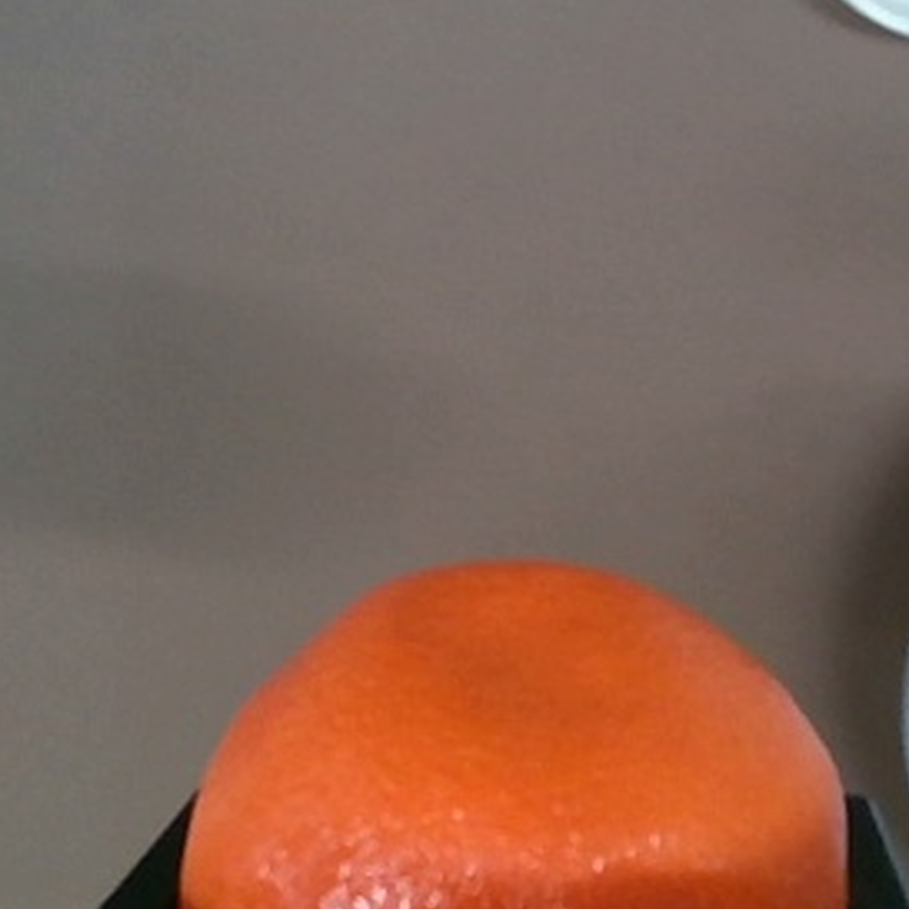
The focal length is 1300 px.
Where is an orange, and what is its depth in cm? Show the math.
Pixel: (517, 857)
Edges: (184, 875), (844, 875)
Apparent size = 844 − 184 = 660 px
Real size ≈ 6.6 cm
Distance = focal length × real size ÷ apparent size = 1300 × 6.6 ÷ 660 = 13.0 cm
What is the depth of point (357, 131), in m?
0.31
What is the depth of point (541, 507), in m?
0.34
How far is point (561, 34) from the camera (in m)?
0.30
